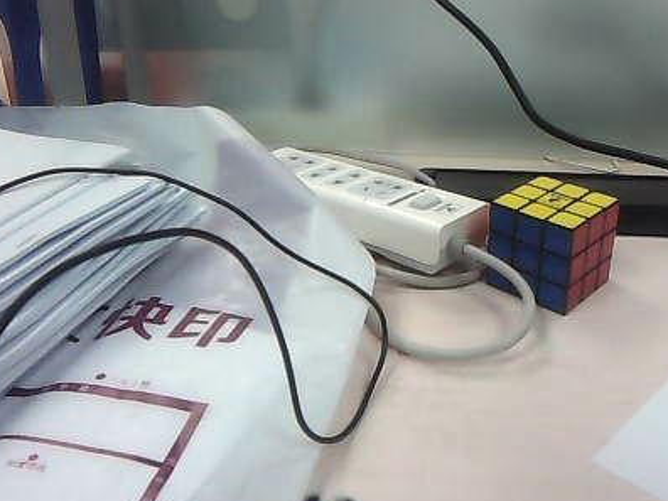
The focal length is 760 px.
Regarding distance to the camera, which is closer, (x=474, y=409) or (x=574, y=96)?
(x=474, y=409)

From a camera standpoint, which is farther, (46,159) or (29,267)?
(46,159)

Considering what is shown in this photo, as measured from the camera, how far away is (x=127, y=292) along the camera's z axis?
0.42 metres

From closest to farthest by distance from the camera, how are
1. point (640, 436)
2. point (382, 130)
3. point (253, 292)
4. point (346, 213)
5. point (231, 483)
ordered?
point (231, 483)
point (640, 436)
point (253, 292)
point (346, 213)
point (382, 130)

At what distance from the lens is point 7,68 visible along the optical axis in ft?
1.76

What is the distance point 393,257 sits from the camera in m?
0.48

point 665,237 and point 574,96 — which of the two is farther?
point 574,96

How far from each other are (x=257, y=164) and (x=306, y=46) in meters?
0.21

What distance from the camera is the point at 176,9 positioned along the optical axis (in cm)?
64.9

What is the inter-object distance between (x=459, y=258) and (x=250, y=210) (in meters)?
0.13

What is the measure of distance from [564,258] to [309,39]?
0.33 meters

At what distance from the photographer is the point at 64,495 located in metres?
0.30

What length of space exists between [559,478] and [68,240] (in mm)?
249

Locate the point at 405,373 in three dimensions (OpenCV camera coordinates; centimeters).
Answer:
(3.7, 6.4, 40.1)

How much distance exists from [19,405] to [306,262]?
14.7 cm

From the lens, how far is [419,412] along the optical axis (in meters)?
0.38

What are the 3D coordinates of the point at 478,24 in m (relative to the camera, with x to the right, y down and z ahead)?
(0.120, -0.189, 0.621)

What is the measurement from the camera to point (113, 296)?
1.362 feet

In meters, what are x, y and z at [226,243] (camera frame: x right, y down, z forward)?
(-0.058, -0.004, 0.421)

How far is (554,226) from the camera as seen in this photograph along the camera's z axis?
1.396 feet

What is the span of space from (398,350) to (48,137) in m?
0.25

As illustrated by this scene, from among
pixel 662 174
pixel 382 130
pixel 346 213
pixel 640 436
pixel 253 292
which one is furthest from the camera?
pixel 382 130

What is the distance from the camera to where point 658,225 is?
53.4 cm
